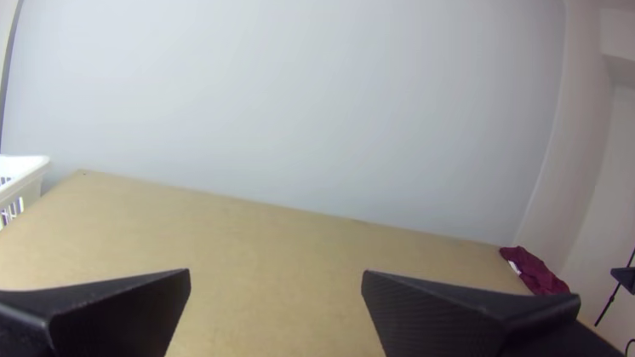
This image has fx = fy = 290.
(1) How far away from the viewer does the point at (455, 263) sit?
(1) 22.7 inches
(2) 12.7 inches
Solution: 1
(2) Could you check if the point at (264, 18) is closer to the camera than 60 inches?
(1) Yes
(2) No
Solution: 1
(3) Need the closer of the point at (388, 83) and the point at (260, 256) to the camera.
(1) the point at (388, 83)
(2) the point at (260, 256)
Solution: 2
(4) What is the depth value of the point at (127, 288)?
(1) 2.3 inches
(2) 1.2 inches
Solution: 1
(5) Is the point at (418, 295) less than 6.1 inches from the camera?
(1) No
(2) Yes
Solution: 2
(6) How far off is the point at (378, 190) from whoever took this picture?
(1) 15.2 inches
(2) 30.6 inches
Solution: 2
